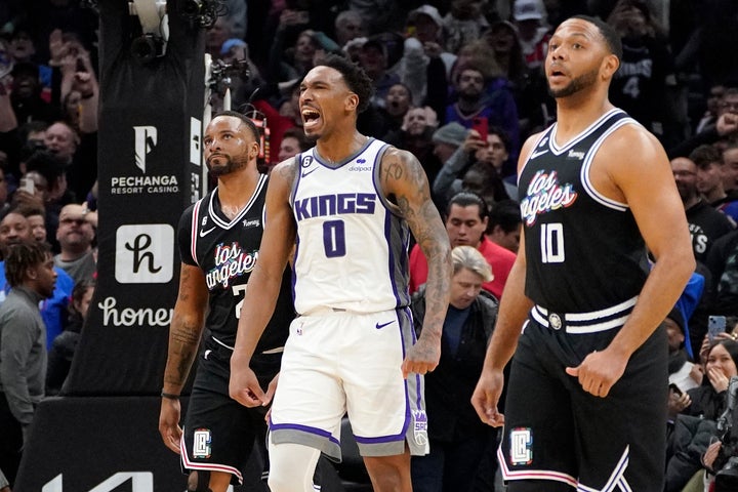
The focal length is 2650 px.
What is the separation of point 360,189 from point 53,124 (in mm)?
15569

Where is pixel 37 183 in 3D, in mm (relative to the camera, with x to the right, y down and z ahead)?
(-3051, -571, 24422)

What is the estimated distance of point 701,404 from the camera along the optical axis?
16187mm

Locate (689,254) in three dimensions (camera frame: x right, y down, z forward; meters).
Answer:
(1.08, 0.03, 8.91)

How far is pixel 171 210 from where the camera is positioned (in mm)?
16250

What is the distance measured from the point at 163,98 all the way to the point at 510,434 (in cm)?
729

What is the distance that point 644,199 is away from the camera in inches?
352

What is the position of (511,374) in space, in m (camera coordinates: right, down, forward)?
(0.52, 0.47, 9.64)

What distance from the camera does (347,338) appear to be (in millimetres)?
10937

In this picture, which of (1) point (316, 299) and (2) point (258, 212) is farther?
(2) point (258, 212)

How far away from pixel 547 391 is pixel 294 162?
2623mm

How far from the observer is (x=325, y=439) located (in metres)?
10.8

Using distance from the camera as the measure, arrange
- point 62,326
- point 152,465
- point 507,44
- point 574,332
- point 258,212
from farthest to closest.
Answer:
point 507,44 > point 62,326 > point 152,465 > point 258,212 > point 574,332

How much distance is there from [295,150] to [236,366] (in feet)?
39.0

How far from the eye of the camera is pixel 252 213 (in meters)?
13.6

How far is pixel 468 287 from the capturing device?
16234 millimetres

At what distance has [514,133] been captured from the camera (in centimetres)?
2506

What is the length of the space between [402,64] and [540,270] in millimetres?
17671

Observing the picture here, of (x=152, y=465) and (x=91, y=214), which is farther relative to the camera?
(x=91, y=214)

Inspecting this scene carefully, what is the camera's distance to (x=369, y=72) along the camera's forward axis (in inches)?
1037

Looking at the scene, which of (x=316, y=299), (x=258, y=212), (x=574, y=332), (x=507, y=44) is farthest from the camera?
(x=507, y=44)

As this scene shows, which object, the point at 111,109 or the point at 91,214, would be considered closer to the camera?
the point at 111,109

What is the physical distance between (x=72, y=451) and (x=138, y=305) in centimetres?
97
